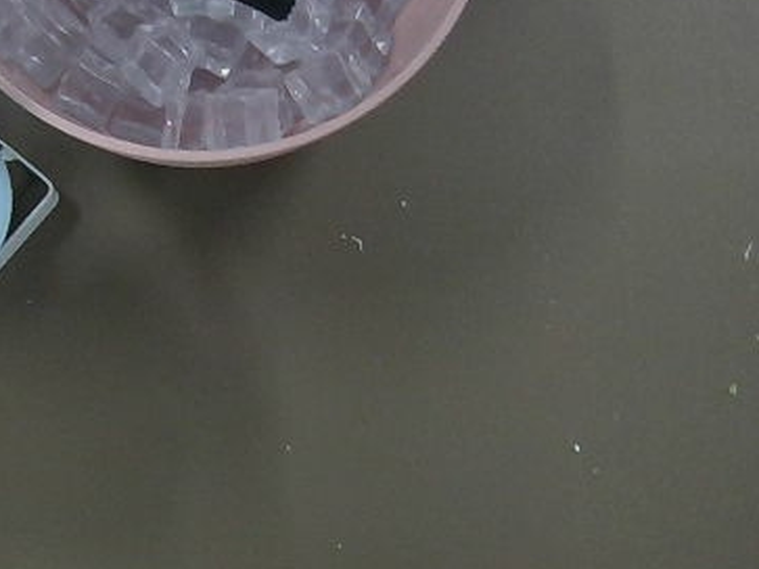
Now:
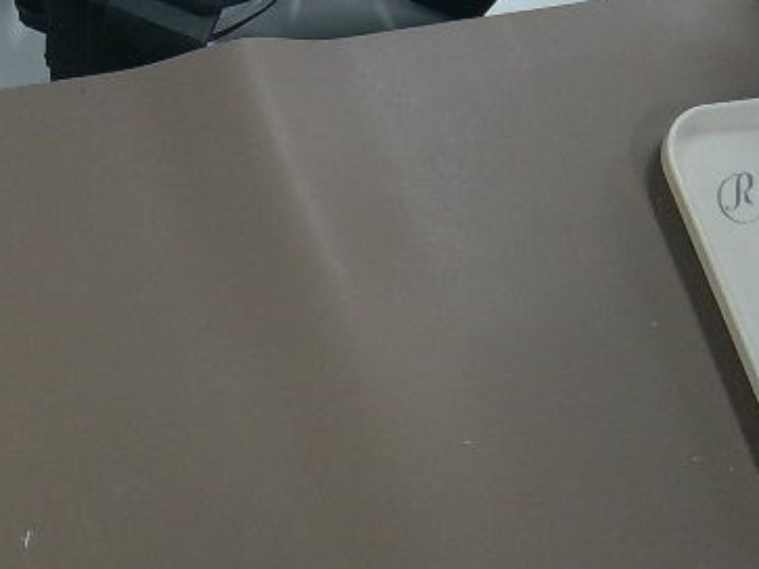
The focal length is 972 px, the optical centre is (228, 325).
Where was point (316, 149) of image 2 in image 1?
out of view
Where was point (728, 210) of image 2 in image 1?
out of view
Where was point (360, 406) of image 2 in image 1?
out of view
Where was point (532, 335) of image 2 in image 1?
out of view
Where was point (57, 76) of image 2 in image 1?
out of view
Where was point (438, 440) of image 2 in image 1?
out of view
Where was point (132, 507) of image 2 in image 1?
out of view
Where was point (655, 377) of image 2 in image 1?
out of view
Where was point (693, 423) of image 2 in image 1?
out of view
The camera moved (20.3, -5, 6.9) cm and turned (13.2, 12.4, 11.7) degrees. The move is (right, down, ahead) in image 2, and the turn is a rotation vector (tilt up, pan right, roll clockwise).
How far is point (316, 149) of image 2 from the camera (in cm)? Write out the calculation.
In image 1: out of view, so can't triangulate
Depth by eye ≈ 46.5 cm
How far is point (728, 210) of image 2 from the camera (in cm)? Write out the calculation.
In image 1: out of view, so can't triangulate
Depth by eye ≈ 49.1 cm
